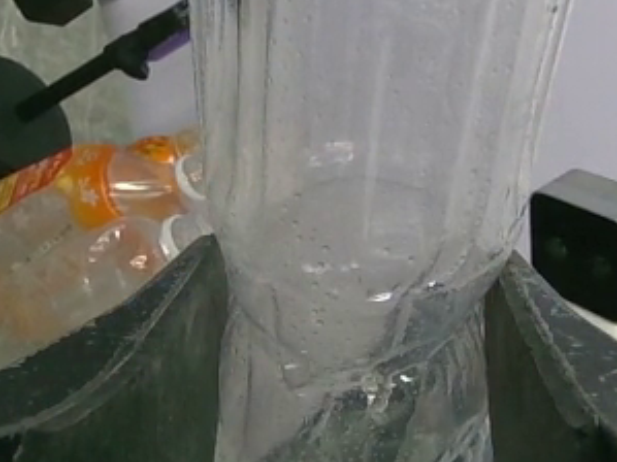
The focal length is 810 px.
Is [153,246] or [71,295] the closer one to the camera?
[153,246]

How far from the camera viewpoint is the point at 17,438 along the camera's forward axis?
0.212 ft

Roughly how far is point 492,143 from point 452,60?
0.052 ft

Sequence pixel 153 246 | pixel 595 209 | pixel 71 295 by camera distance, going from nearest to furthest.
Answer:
pixel 595 209
pixel 153 246
pixel 71 295

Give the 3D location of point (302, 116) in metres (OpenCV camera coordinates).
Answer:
(-0.001, -0.018, 0.124)

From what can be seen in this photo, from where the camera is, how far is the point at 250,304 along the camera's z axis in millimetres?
139

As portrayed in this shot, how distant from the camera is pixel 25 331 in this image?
1.932 ft

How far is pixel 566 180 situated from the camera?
0.277 meters

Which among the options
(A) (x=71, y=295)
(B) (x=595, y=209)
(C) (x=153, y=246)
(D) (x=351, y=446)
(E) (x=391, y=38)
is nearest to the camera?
(E) (x=391, y=38)

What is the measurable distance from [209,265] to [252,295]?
10mm

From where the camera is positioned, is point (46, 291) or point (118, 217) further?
point (46, 291)

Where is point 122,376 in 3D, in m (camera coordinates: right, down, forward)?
(-0.019, 0.015, 0.089)

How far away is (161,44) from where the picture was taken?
627 millimetres

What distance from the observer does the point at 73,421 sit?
0.074 metres

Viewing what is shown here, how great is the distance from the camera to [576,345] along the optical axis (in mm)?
94

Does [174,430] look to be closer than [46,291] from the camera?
Yes

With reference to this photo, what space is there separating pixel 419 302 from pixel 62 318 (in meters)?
0.479

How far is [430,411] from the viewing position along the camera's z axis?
14.7 cm

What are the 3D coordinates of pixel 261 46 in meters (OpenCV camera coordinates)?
(-0.007, -0.028, 0.121)

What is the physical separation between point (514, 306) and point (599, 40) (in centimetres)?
60.3

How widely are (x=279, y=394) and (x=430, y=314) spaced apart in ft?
0.097

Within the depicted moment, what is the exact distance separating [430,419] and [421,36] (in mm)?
70

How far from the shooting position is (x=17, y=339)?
59.9 centimetres
